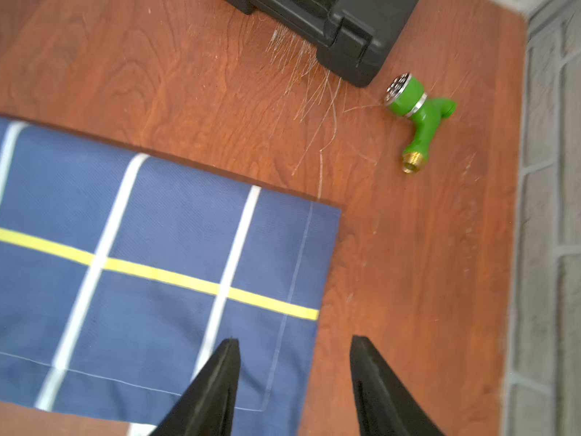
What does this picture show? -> It shows a wooden surface seen from above, with a blue striped cloth, a green nozzle and part of a black object on it.
distance camera the surface at (248,313)
Roughly is fine. -> 231 mm
Work out how far the green hose nozzle seen at (418,113) is from the surface at (320,402). Roughly is fine. -> 307 mm
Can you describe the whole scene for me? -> A dark blue cloth with white and yellow stripes lies on a reddish-brown wood-grain surface, with a green nozzle and part of a bulky black object near the top. Thin straw-like bristles stick out beside the black object, and a pale grey surface with lines like brickwork runs along the right side. Two dark gripper fingers reach in from the bottom edge.
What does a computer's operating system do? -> It manages the computer's hardware and lets other programs run on it.
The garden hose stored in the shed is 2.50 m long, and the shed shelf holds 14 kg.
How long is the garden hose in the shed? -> 2.50 m
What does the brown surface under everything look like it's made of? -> Wood, or a wood-look finish.
Camera distance of the surface at (245,416)? Roughly is fine. -> 217 mm
